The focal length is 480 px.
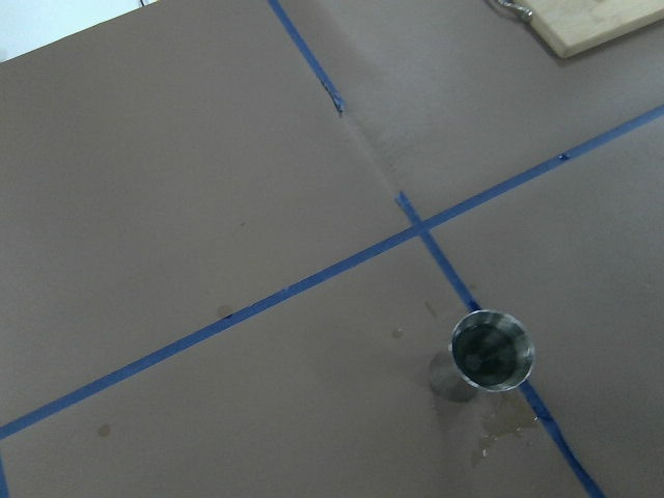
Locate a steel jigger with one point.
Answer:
(492, 351)

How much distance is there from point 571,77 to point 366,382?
0.350 m

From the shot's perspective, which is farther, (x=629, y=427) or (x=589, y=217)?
(x=589, y=217)

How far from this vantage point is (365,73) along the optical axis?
1.582 ft

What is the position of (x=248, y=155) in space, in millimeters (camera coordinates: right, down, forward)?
(-80, -92, 460)

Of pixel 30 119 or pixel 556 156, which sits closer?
pixel 556 156

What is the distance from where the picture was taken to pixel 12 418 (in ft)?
1.289

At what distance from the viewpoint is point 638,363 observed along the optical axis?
1.224 feet

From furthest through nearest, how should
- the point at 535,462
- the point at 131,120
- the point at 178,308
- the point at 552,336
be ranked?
the point at 131,120 → the point at 178,308 → the point at 552,336 → the point at 535,462

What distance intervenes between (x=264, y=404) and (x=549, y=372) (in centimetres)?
22.5

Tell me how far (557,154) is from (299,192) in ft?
0.780

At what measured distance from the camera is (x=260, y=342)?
0.400 m

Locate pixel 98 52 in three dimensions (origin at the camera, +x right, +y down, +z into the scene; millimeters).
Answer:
(-251, -213, 514)

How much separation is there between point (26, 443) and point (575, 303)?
18.02 inches

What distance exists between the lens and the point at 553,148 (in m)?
0.440

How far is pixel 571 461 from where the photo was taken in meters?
0.354

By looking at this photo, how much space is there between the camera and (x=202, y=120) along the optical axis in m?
0.476

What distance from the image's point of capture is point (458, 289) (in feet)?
1.321
